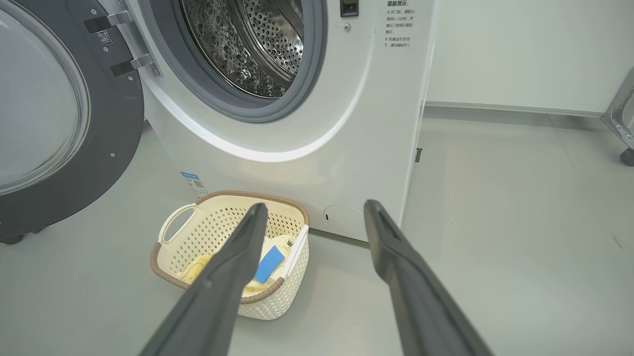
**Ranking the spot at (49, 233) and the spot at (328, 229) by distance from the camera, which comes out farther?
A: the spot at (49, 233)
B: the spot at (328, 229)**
A

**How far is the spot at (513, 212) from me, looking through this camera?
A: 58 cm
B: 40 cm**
A

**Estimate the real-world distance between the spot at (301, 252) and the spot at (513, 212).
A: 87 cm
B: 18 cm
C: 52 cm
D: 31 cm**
C

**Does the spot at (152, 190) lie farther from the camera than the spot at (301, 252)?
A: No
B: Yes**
B

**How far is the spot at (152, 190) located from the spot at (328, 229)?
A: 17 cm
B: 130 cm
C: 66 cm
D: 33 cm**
C

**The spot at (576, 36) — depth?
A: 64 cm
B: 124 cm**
A

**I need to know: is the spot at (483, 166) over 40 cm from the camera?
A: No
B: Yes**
B

